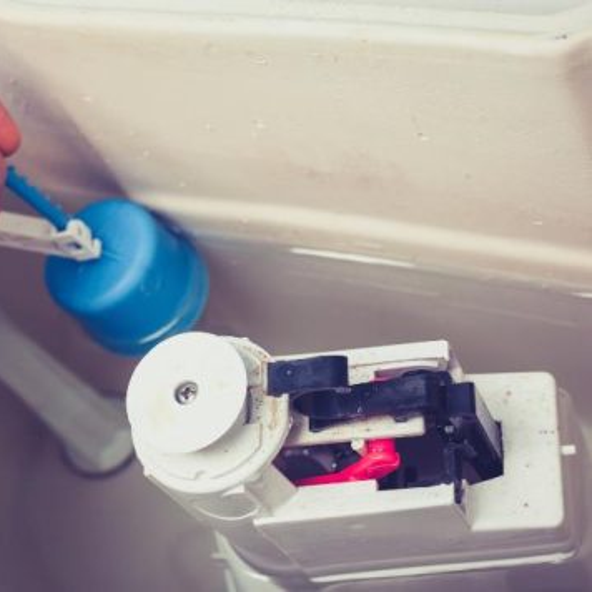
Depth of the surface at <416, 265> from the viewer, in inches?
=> 33.1in
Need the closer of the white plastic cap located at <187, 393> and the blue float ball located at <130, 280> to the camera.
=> The white plastic cap
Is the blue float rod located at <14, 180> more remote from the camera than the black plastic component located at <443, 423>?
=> Yes
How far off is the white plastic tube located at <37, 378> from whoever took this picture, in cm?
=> 93.8cm
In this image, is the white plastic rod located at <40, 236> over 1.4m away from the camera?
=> No
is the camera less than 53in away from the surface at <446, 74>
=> Yes
